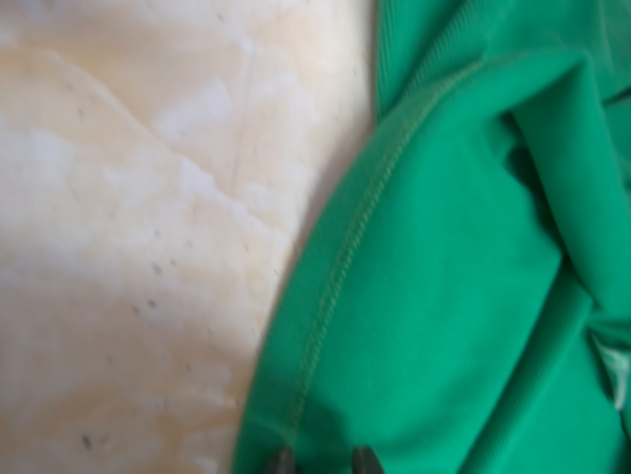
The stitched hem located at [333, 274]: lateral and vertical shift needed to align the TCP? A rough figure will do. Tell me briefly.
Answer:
0 cm right and 5 cm up.
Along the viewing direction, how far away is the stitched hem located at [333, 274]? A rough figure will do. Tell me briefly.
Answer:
The camera is 10 cm from the stitched hem located at [333, 274].
